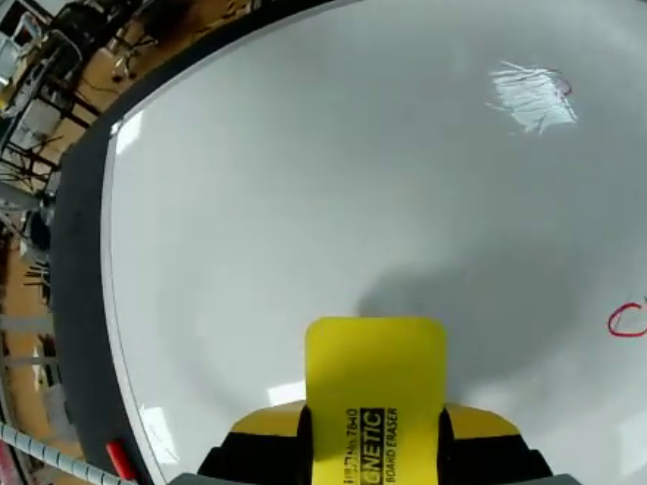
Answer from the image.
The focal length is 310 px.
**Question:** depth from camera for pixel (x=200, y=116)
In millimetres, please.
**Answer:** Close to 226 millimetres.

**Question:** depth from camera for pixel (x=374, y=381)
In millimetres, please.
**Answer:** Close to 91 millimetres.

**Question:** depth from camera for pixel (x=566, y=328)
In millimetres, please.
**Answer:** Close to 118 millimetres.

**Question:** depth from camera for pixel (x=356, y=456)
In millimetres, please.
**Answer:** Close to 82 millimetres.

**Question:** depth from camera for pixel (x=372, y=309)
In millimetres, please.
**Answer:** Close to 152 millimetres.

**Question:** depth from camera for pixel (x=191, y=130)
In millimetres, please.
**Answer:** Close to 225 millimetres.

